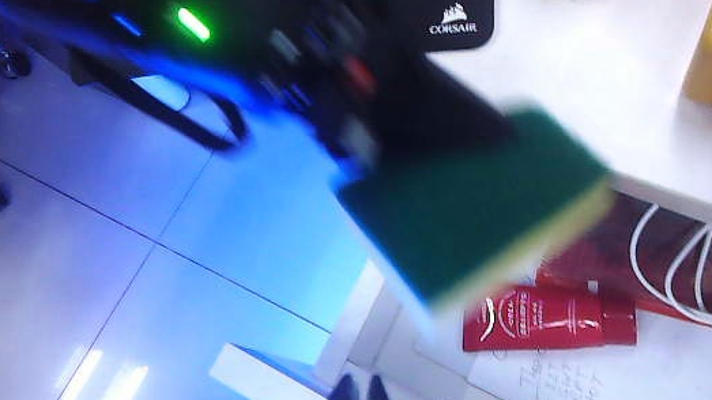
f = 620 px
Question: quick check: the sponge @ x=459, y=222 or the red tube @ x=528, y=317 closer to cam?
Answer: It's the sponge.

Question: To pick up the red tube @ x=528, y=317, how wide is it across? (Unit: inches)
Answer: I'd estimate 1.7 in.

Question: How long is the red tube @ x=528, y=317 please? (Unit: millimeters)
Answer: close to 119 mm

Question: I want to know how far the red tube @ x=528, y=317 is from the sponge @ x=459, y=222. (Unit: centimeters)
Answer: Approximately 22.9 cm.

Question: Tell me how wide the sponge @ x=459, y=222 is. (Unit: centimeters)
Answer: Close to 5.7 cm.

